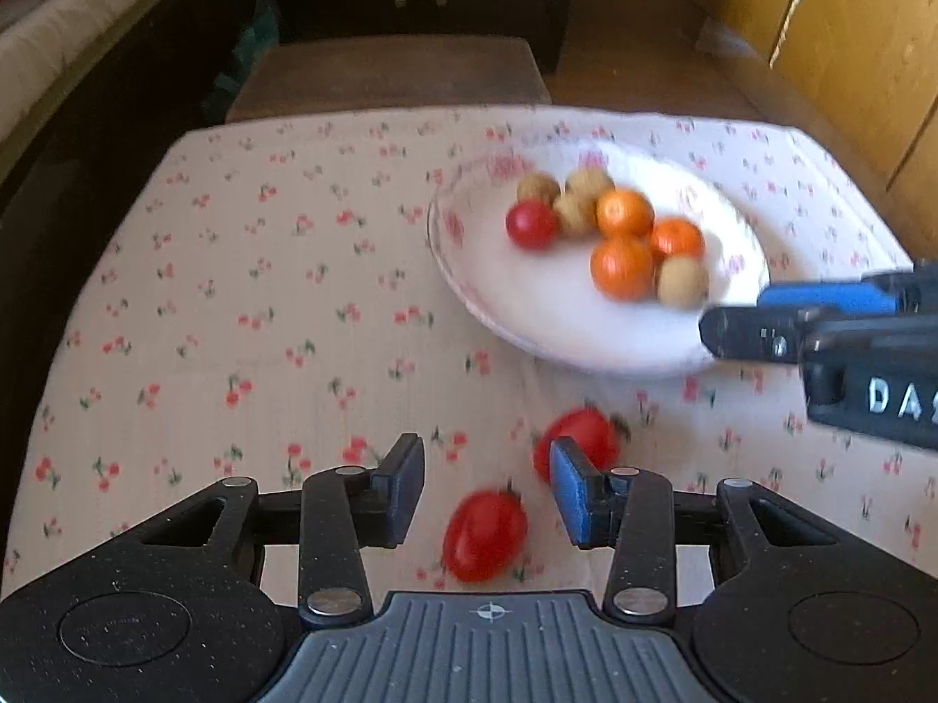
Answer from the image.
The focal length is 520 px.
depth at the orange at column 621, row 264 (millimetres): 252
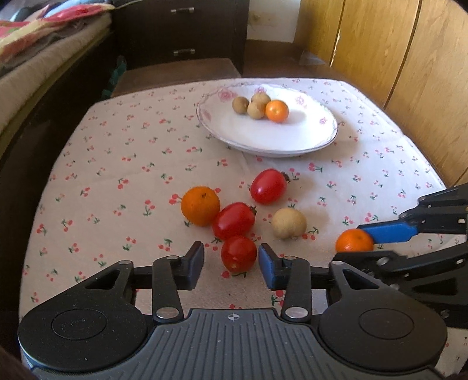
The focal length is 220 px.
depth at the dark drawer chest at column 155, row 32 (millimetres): 656
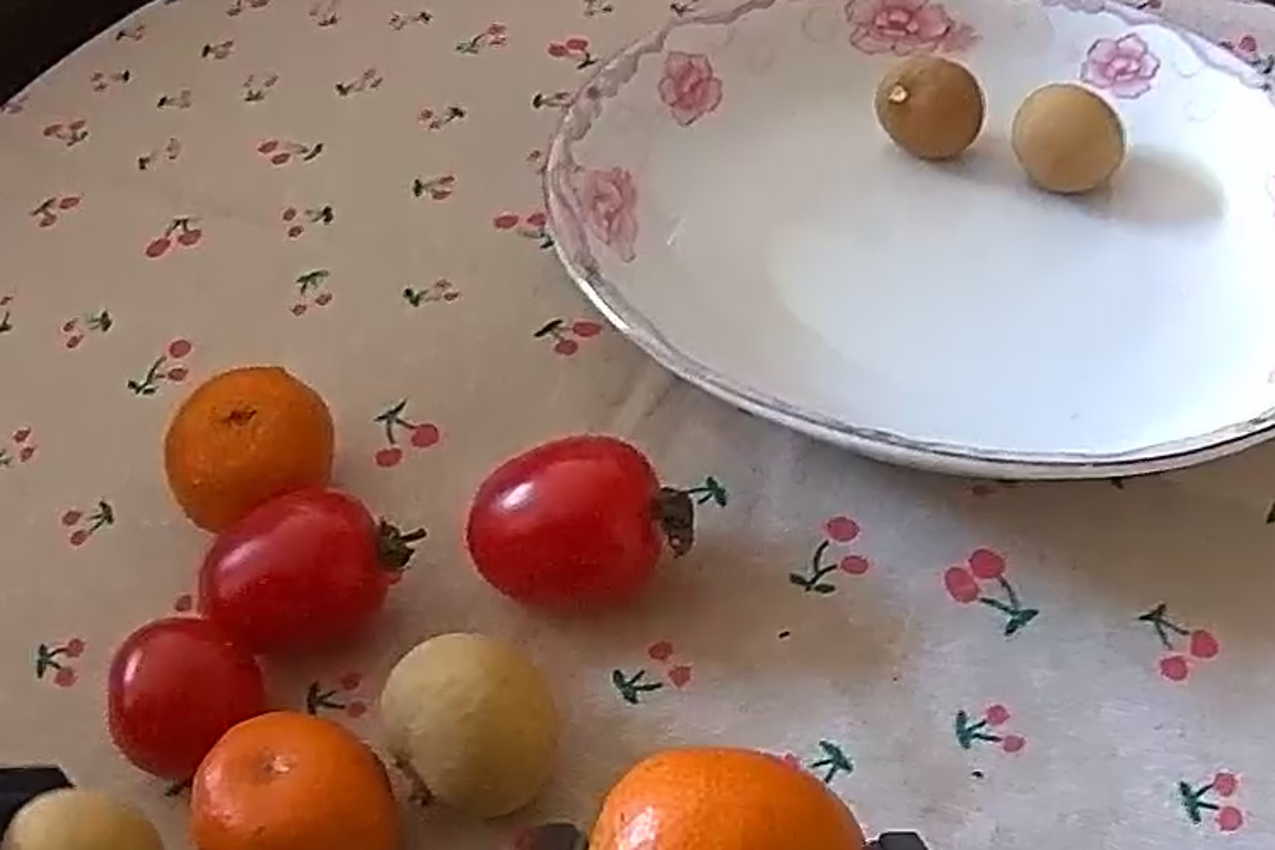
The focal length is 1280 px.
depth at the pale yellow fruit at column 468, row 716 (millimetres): 195
